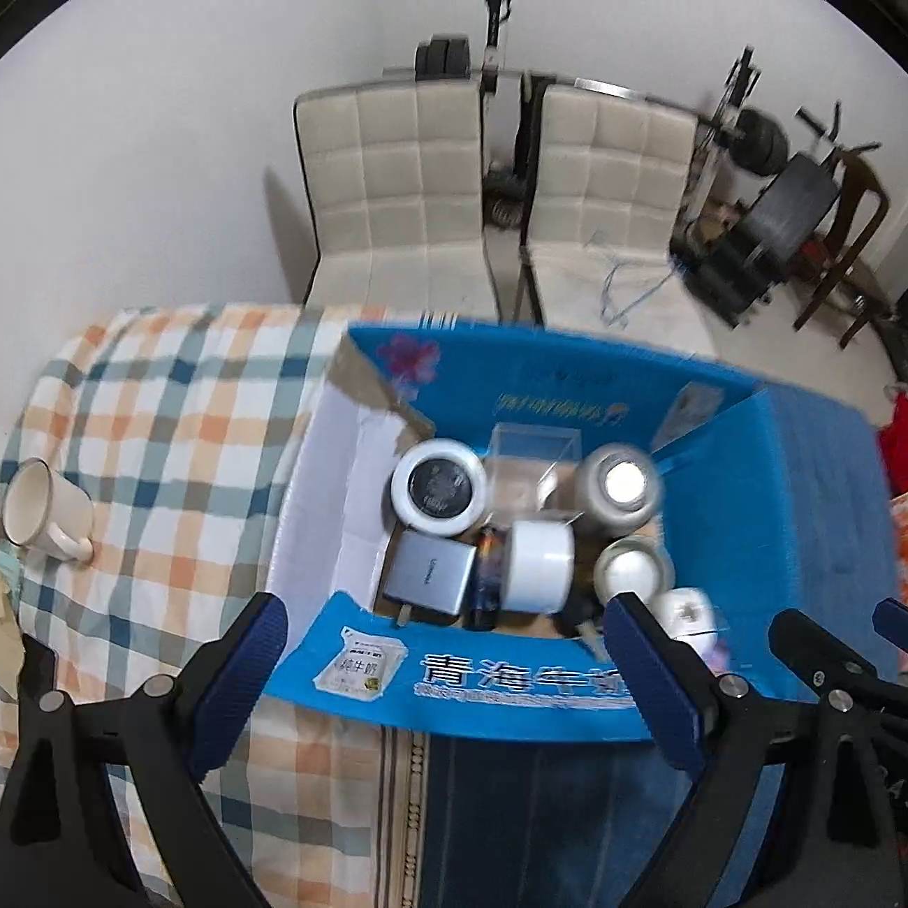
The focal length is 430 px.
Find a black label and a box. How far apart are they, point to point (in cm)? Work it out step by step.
Black label: at (441, 489), depth ≈ 31.0 cm
Box: at (394, 389), depth ≈ 31.8 cm
Difference in the image plane ≈ 8.3 cm
Depth difference = 31.8 - 31.0 = 0.8 cm
Distance = sqrt(difference in the image plane^2 + depth difference^2) = sqrt(8.3^2 + 0.8^2) = 8.3 cm
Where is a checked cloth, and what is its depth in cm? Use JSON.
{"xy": [177, 418], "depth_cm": 37.2}
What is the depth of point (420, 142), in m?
0.687
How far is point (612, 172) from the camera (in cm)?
72.6
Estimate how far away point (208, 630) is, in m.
0.297
